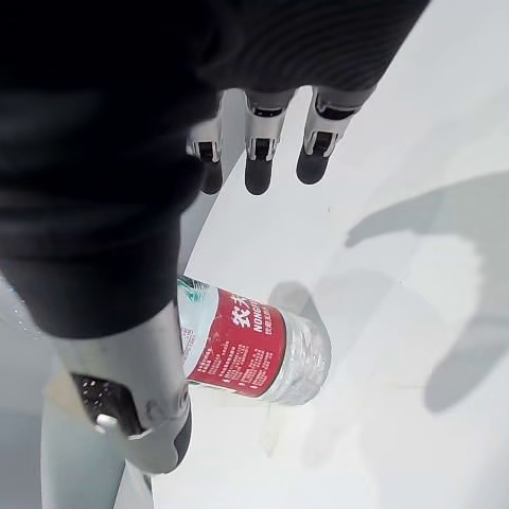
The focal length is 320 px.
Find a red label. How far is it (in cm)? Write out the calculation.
Location: (243, 354)
Edges: (228, 388), (258, 303)
Size in the image = √((258 - 228)² + (388 - 303)²) = 90 px
Actual size ≈ 5.2 cm
Distance from the camera = focal length · actual size / size in the image = 320 · 5.2 / 90 = 18.5 cm
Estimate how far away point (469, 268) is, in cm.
14.3
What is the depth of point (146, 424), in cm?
7.1
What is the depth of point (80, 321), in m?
0.054
